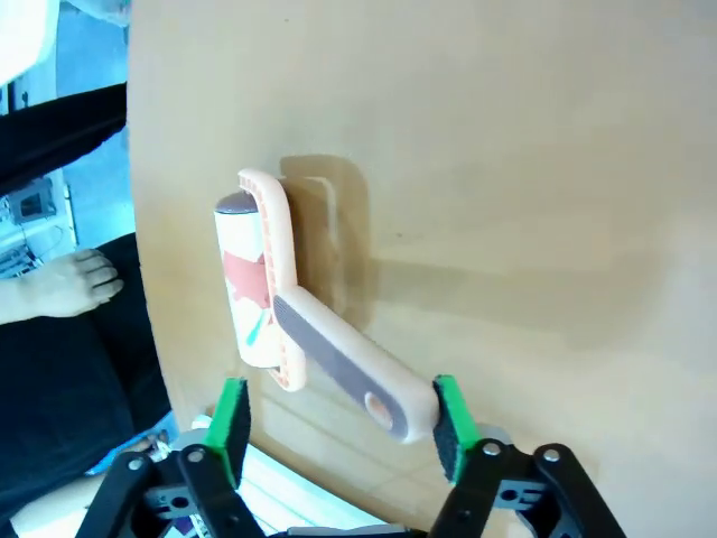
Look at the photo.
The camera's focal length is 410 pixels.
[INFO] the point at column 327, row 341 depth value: 17.6 cm
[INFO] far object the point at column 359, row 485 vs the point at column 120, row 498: The point at column 359, row 485
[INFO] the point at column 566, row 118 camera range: 14.7 cm
